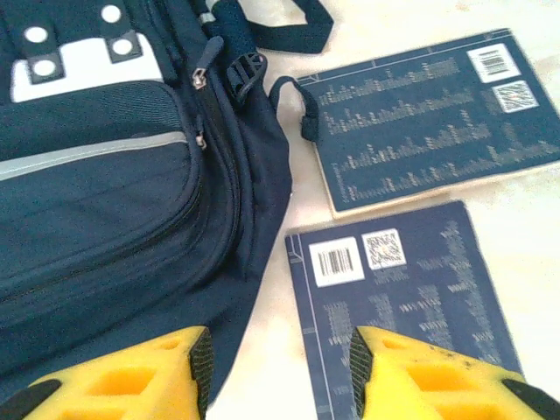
Input: Looking at the image, how far left or right of the fingertips is the book located at (x=436, y=118)? Reply in plain English.
Output: Roughly 4.8 inches right for the book located at (x=436, y=118).
Input: Looking at the image, how far left or right of the fingertips is the bag strap located at (x=306, y=38)? Reply in plain English.
Output: Roughly 1.0 inches right for the bag strap located at (x=306, y=38).
Input: Along the gripper frame's vertical axis, how far is the book located at (x=436, y=118) from where the gripper points? Reply in plain English.
Output: 0.9 inches up in the wrist view.
Input: How much more forward travel do the fingers need to be level with the bag strap located at (x=306, y=38)? Reply in plain English.
Output: 10.9 inches.
Input: How far is the book located at (x=436, y=118) in front of your fingers, counting only the direction they point? Reply in plain English.
Output: About 8.1 inches, forward only.
Input: In the wrist camera, up or down from the end effector centerline, how far is the bag strap located at (x=306, y=38)? Reply in plain English.
Output: Estimate: 3.2 inches up.
